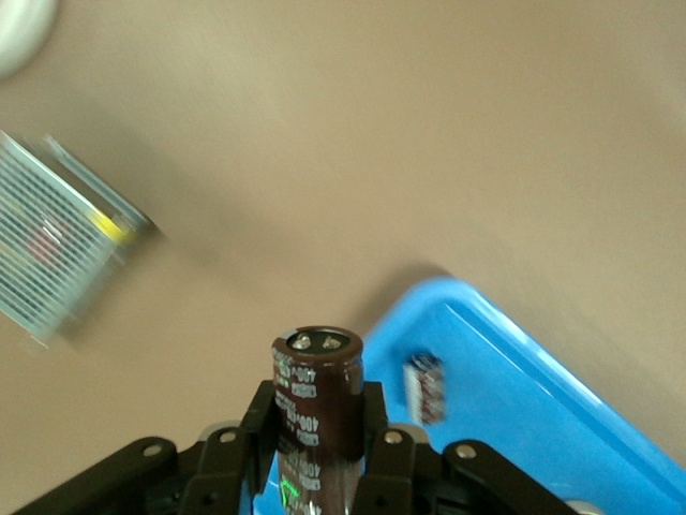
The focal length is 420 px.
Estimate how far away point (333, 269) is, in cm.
33.1
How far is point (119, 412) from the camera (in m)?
0.357
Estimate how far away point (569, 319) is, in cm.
32.8
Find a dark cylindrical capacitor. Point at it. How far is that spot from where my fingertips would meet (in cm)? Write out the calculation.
Where the fingertips would meet: pixel (320, 419), depth ≈ 16.4 cm
Dark cylindrical capacitor: pixel (317, 359), depth ≈ 12.2 cm
Forward = object depth − fingertip depth = 12.2 − 16.4 = -4.2 cm
Right of the fingertips ≈ 0.2 cm
Down from the fingertips ≈ -3.3 cm
Distance = √(forward² + right² + down²) = √((-4.2)² + 0.2² + (-3.3)²) = 5.3 cm
